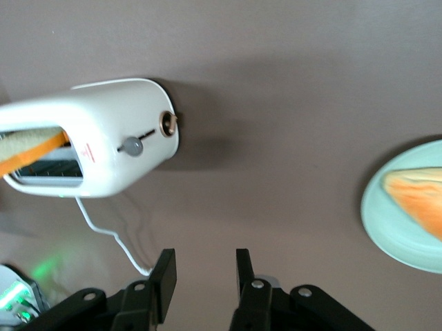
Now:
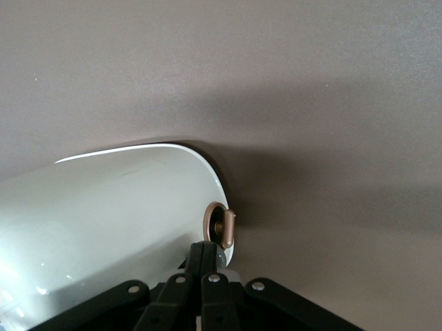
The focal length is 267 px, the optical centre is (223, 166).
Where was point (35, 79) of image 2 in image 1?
[52, 32]
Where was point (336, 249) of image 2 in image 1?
[232, 141]
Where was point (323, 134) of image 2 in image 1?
[223, 77]
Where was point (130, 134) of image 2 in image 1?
[118, 72]
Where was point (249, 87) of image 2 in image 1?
[186, 48]
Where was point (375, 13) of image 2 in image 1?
[244, 15]
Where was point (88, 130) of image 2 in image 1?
[90, 69]
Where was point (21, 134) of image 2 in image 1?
[40, 70]
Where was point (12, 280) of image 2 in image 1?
[81, 118]
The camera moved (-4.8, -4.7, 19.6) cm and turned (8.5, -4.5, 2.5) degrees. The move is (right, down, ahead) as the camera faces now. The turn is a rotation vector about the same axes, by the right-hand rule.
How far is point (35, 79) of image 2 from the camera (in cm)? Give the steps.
Same point in image 1: (52, 32)
Lens distortion: small
With the camera's turn undone = (52, 32) rotated by (-8.5, 4.5, -2.5) degrees = (84, 89)
Disparity in x = 84 - 35 = 49 px
Pixels from centre = 84 - 223 = -139 px
Depth = (focal length * move right - pixels from centre * move ahead) / disparity = (267 * (-4.8) - (-139) * 19.6) / 49 = (-1281.6 - (-2724.4)) / 49 = 1442.8 / 49 = 29.4 cm
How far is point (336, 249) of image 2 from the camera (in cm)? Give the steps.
Same point in image 1: (232, 141)
Lens distortion: small
With the camera's turn undone = (232, 141) rotated by (-8.5, 4.5, -2.5) degrees = (253, 180)
Disparity in x = 253 - 336 = -83 px
Pixels from centre = 253 - 223 = 30 px
Depth = (focal length * move right - pixels from centre * move ahead) / disparity = (267 * (-4.8) - 30 * 19.6) / (-83) = (-1281.6 - 588) / (-83) = -1869.6 / (-83) = 22.5 cm
